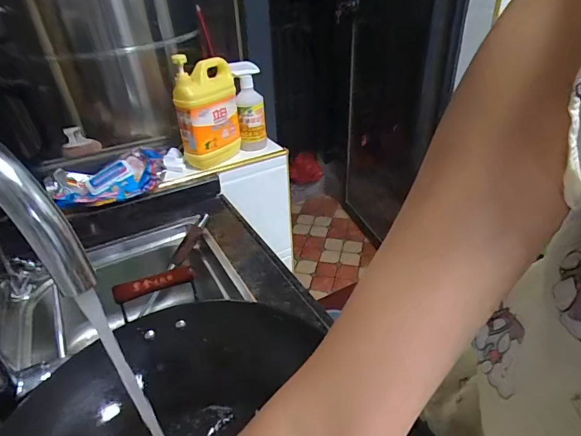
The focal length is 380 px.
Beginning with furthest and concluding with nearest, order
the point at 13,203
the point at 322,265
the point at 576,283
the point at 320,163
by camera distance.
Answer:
the point at 320,163 → the point at 322,265 → the point at 13,203 → the point at 576,283

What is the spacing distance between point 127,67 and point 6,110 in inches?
14.81

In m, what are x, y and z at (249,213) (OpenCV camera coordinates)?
(-0.112, -0.012, 1.056)

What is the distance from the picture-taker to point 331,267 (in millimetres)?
2023

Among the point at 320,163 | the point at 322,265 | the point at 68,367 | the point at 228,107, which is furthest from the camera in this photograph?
the point at 320,163

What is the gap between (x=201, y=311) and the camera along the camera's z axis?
531 mm

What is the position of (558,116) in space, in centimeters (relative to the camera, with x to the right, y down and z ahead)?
(10.3, -3.9, 14.8)

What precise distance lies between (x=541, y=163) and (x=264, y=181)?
893mm

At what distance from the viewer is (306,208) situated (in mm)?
2564

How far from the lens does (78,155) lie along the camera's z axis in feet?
3.268

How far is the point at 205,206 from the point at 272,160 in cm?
21.9

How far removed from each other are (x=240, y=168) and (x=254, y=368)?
574mm

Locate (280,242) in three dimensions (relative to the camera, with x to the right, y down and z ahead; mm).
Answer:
(-31, 73, 1138)

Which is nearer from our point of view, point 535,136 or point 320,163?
point 535,136

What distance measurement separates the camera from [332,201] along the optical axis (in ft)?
8.851

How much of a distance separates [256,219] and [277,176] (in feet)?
0.444

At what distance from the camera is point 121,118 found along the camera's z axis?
1.272 meters

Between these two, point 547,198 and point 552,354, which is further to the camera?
point 552,354

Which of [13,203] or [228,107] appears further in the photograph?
[228,107]

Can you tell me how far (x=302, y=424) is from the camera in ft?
0.706

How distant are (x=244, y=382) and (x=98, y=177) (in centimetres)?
60.0

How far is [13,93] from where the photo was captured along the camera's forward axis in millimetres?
858

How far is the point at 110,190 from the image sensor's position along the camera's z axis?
837 mm
